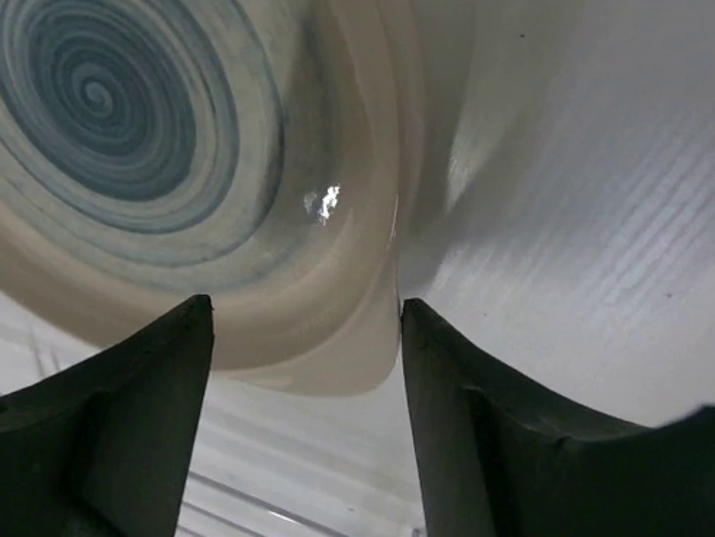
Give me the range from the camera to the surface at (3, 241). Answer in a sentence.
The depth at the surface at (3, 241) is 21.3 centimeters.
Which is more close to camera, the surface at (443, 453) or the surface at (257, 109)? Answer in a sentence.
Of the surface at (443, 453) and the surface at (257, 109), the shallower in depth is the surface at (443, 453).
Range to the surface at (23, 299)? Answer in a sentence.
The camera sees the surface at (23, 299) at a depth of 22.3 centimeters.
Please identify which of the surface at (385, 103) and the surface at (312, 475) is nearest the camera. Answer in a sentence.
Between the surface at (385, 103) and the surface at (312, 475), the one that comes first in depth is the surface at (385, 103).
